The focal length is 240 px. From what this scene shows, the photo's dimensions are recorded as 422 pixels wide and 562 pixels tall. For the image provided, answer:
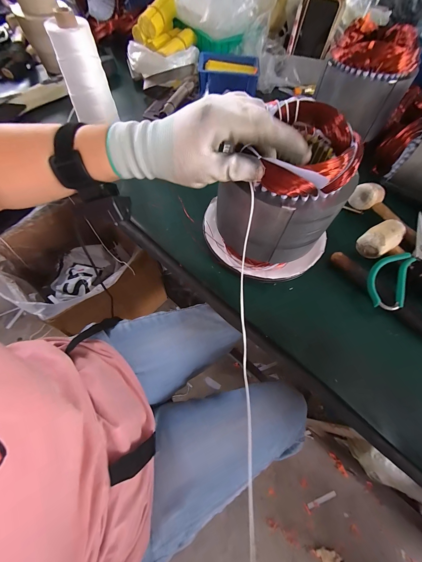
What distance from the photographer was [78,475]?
0.24m

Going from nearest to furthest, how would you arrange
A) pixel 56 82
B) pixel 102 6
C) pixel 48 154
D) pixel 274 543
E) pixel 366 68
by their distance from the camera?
pixel 48 154, pixel 366 68, pixel 56 82, pixel 102 6, pixel 274 543

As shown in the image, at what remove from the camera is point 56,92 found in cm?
53.8

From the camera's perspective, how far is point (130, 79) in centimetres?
62.7

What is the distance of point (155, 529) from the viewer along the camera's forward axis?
0.35m

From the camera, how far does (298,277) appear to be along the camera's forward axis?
36.7 centimetres

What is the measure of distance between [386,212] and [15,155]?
0.53 m

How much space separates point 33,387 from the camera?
21.3 centimetres

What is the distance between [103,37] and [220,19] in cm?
33.9

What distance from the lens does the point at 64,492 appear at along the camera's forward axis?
21.6cm

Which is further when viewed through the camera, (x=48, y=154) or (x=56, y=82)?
(x=56, y=82)

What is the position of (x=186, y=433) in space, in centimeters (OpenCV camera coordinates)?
(-4.5, 27.8, 43.1)

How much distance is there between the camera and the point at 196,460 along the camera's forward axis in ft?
1.33

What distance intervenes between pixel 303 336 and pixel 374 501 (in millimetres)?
1037

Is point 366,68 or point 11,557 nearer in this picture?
point 11,557

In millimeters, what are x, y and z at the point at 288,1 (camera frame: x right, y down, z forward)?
(196, -712, 602)

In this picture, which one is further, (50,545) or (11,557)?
(50,545)

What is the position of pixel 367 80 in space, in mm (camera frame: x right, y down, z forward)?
(269, -345, 408)

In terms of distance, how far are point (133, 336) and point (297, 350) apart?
1.029 ft

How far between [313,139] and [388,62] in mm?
255

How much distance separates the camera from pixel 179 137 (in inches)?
8.42

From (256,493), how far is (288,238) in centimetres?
97.8

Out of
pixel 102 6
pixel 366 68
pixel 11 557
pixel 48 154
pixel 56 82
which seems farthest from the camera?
pixel 102 6
